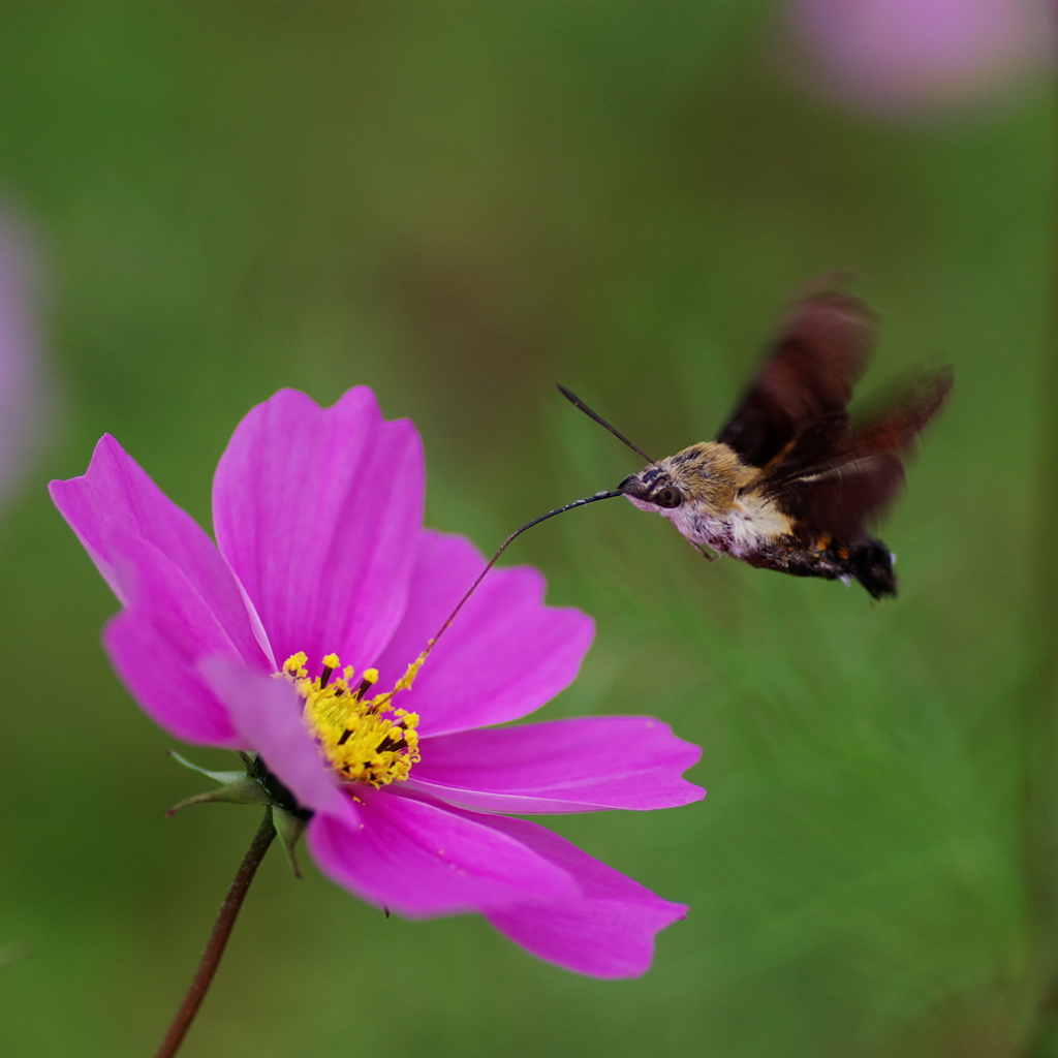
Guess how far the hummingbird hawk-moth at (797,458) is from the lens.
It's roughly 0.188 m from the lens.

